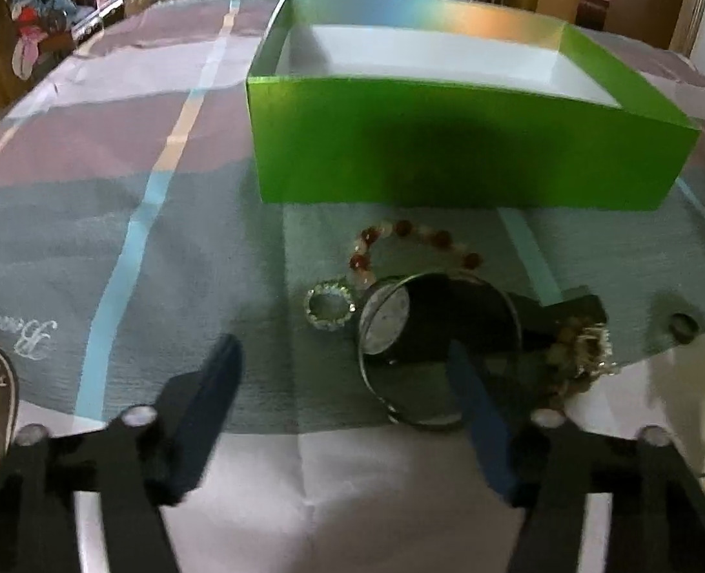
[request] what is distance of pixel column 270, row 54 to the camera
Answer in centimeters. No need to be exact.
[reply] ~20 cm.
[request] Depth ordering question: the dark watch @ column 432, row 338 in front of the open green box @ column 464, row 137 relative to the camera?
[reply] Yes.
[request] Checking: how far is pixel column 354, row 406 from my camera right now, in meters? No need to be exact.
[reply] ~0.14 m.
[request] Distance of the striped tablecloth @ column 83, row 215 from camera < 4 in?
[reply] No.
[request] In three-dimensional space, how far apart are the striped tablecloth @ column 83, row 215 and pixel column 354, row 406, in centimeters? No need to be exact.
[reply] ~19 cm.
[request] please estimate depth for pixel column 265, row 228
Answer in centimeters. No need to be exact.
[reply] ~19 cm.
